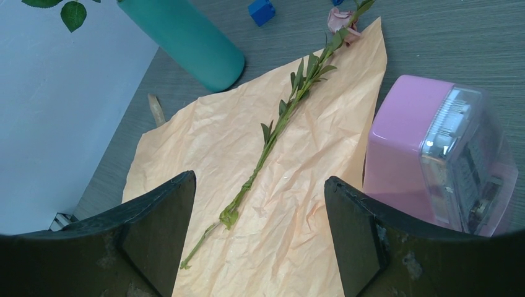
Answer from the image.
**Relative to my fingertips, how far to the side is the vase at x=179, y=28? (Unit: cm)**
left: 12.7 cm

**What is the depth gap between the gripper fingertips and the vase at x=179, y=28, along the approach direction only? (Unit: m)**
approx. 0.319 m

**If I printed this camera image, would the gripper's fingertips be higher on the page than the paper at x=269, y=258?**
yes

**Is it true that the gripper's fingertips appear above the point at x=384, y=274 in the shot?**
yes

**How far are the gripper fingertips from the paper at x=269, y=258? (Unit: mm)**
approx. 226 mm

